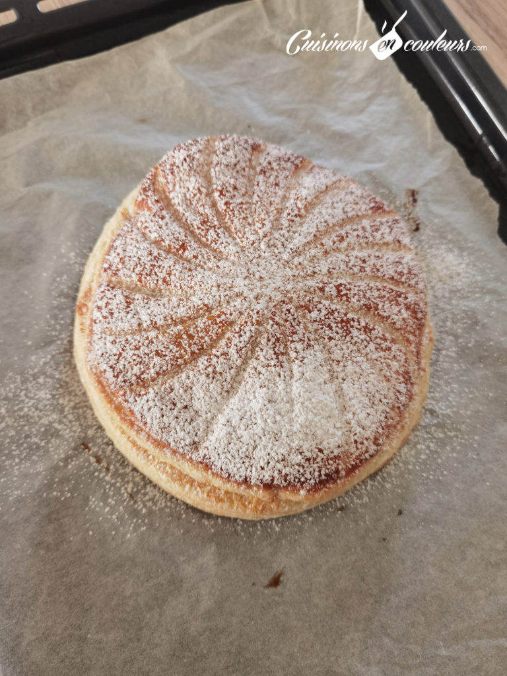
**Work out how much farther the surface at [413, 88] lies from the camera than the surface at [241, 300] does.**
about 10.7 cm

**How far is the round puff pastry cake from where the picture was taken?**
about 39.8 cm

**What distance is the surface at [140, 498] from the camera at?**
about 40.5 cm

**Tell me how far it is between the surface at [140, 498] and the round puff pastry cake at [253, 330].**
about 12.2 cm

**Let me know the depth of the surface at [270, 428].**
about 37.6 cm

**Could you work out the distance between the surface at [241, 300] and the surface at [270, 428]?**
about 8.2 cm

